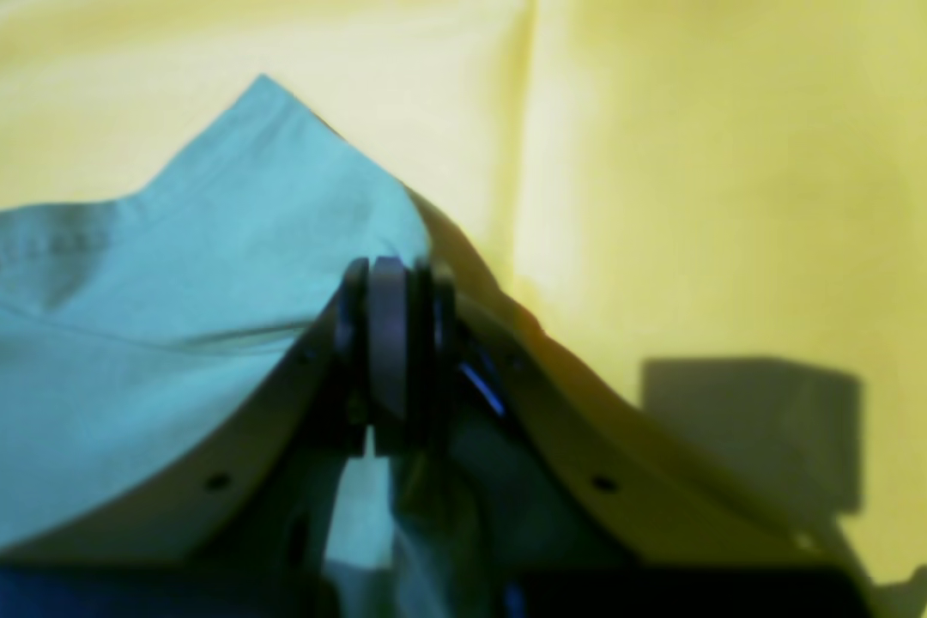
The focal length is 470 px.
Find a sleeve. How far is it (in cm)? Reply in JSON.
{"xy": [42, 249], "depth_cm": 16.6}
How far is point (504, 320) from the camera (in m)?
0.140
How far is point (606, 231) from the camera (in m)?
0.137
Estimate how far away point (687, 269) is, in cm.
13.0
